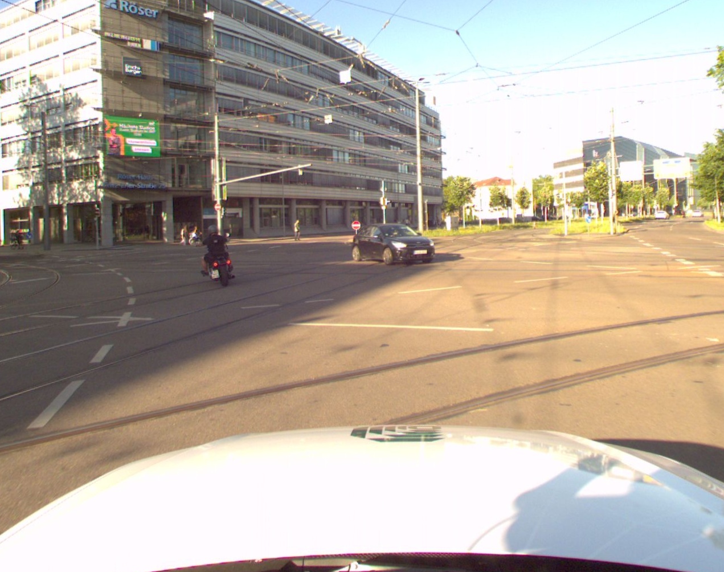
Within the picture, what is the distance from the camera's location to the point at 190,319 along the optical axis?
9421mm

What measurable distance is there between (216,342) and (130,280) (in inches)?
424

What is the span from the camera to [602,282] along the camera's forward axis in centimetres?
1198

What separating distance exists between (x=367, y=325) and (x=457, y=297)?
10.1ft

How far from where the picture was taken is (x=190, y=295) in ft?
41.7

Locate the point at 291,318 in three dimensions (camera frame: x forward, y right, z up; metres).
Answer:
(9.01, -1.12, -0.49)

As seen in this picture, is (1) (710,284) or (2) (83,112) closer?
(1) (710,284)

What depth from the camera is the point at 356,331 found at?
25.1 ft

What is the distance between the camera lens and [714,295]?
9420 mm

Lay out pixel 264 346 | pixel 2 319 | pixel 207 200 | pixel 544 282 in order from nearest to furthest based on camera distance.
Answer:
1. pixel 264 346
2. pixel 2 319
3. pixel 544 282
4. pixel 207 200

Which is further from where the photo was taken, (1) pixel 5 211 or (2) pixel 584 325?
(1) pixel 5 211

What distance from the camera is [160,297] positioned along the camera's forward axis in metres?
12.5

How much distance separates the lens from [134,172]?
160 feet

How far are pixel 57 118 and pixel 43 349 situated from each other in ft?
170

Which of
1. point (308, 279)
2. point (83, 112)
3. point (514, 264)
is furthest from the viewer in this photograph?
point (83, 112)

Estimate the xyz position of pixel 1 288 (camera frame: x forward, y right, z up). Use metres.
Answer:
(16.09, -10.03, 0.00)

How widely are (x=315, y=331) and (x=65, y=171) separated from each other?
5135cm

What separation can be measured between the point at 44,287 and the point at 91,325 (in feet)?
26.3

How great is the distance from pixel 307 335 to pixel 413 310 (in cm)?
241

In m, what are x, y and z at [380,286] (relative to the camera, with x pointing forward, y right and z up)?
(13.02, 0.46, 0.02)

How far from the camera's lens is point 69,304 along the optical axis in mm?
11970

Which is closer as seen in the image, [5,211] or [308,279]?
[308,279]

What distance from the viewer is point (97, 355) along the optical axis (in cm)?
706
